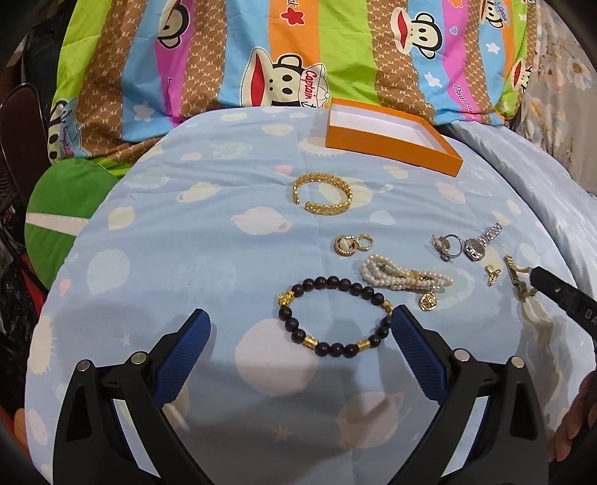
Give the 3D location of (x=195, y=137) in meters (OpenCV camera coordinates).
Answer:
(-0.158, -0.161, 0.302)

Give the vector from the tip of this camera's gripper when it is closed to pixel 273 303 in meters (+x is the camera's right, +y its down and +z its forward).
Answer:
(-0.015, 0.003, 0.007)

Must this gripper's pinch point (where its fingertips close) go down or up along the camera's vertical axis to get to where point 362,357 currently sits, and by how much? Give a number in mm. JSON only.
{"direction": "down", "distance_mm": 32}

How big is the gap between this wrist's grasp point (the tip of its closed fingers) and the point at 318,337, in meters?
0.024

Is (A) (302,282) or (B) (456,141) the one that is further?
(B) (456,141)

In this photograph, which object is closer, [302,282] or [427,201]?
[302,282]

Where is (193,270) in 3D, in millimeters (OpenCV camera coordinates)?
(-74, 20, 149)

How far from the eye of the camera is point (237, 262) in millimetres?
157

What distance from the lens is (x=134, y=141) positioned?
0.415 meters

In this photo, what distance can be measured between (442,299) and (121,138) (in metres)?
0.647

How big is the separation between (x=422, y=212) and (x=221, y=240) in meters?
0.190

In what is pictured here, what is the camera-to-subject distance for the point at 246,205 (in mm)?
199

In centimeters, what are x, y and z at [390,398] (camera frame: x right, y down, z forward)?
(5.2, 8.7, 9.9)

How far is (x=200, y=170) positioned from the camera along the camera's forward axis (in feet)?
0.775

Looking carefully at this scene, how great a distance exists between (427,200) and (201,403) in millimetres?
269

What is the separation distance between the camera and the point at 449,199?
0.756 ft

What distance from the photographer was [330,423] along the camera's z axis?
9.0 cm

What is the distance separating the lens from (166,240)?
16.6 cm

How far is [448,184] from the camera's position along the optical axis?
0.256 metres

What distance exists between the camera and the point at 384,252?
0.560ft

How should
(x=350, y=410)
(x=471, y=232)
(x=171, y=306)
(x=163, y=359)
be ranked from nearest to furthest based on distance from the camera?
(x=163, y=359) → (x=350, y=410) → (x=171, y=306) → (x=471, y=232)

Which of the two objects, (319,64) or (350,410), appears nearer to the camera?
(350,410)

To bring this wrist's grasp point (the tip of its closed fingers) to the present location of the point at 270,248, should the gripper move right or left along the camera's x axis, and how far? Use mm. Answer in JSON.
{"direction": "left", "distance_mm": 20}

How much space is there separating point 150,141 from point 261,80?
1.003ft

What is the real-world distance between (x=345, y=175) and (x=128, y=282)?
23.2 centimetres

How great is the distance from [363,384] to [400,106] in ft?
1.958

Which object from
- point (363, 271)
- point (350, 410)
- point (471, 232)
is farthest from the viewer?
point (471, 232)
